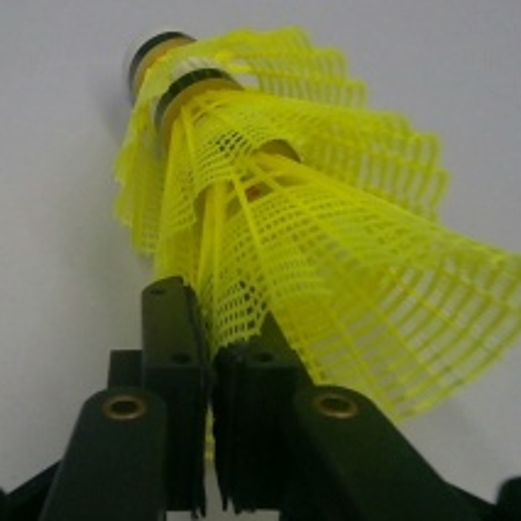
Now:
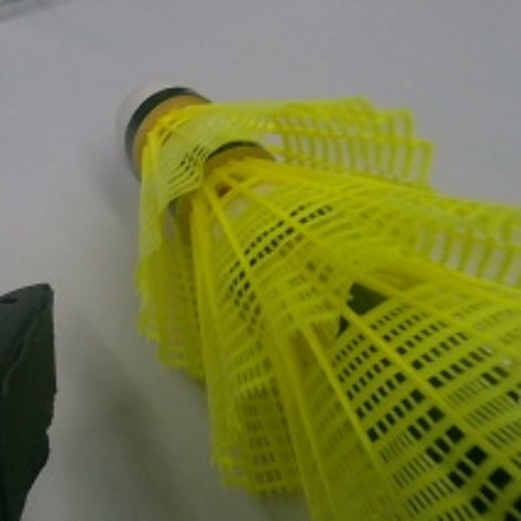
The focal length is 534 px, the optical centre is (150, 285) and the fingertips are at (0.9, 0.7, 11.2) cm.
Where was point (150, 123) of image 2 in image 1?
[150, 59]
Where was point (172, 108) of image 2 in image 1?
[169, 48]
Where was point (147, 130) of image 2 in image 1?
[147, 65]
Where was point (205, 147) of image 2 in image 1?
[182, 71]
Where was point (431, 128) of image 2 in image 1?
[370, 76]
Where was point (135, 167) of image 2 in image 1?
[133, 95]
